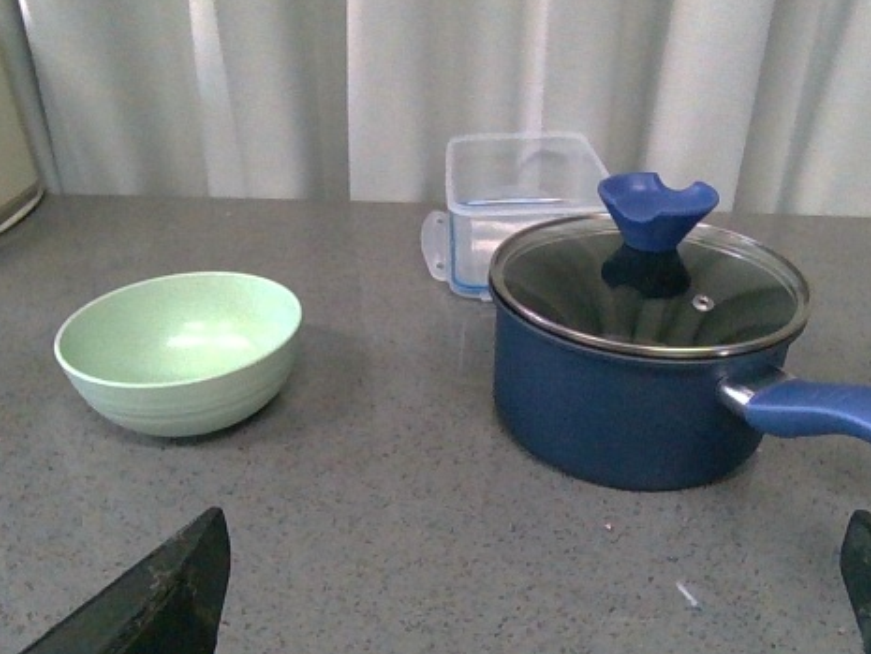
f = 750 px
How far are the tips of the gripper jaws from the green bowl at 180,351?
The gap is 17 inches.
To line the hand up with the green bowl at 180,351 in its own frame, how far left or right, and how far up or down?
Move the gripper 8 inches left and 7 inches down.
